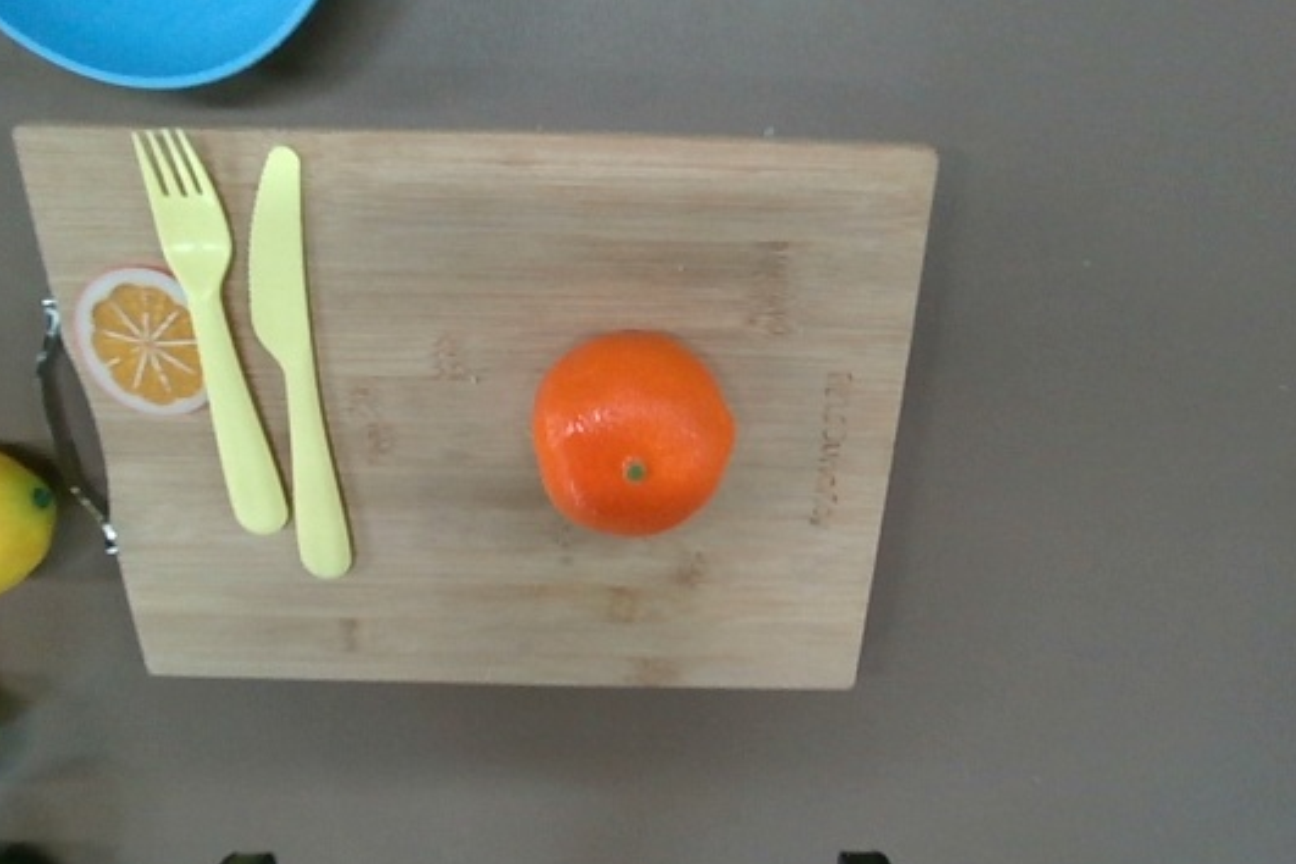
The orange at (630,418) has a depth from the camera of 33 centimetres.
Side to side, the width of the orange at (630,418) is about 7 centimetres.
